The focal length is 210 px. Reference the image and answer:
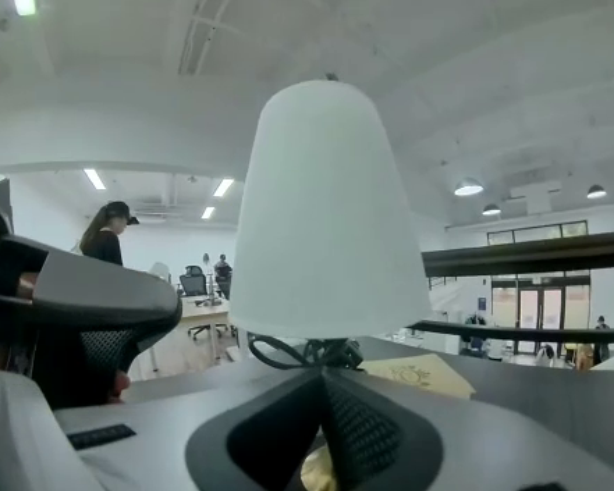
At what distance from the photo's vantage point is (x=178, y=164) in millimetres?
1901

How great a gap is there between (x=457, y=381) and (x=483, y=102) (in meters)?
3.94

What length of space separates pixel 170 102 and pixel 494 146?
520.9 cm

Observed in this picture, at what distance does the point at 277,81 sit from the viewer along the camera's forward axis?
7.730ft

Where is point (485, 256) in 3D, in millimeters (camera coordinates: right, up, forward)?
(437, -21, 418)

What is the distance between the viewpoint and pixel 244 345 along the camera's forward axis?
129.6cm

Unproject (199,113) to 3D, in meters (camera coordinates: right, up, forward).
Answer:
(-1.173, 1.445, 1.996)

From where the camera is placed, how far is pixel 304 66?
7.065 ft

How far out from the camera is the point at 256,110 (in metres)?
2.35

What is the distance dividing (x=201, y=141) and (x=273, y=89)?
1242 millimetres

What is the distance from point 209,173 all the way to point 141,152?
0.72 metres

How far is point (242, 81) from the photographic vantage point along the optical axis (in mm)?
2229

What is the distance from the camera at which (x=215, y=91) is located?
6.792 feet

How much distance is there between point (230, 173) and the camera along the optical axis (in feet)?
7.25

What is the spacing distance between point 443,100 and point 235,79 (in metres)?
2.86

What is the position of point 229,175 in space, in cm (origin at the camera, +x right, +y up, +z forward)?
(-85.1, 76.2, 220.5)

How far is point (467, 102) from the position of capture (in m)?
2.34
